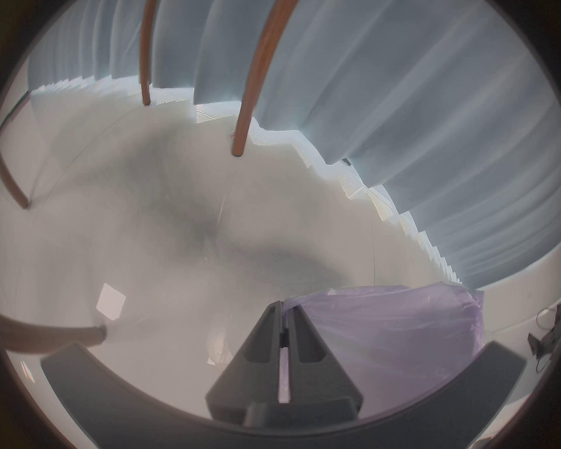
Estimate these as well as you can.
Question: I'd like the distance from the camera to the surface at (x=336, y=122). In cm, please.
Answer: approximately 31.2 cm

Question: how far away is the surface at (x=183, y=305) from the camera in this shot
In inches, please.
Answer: approximately 7.0 in

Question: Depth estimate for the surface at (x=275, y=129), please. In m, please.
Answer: approximately 0.380 m

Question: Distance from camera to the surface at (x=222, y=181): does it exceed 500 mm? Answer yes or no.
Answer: no

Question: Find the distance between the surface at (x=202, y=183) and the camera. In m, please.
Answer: approximately 0.265 m

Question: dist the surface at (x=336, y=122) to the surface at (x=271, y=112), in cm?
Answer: approximately 16.1 cm

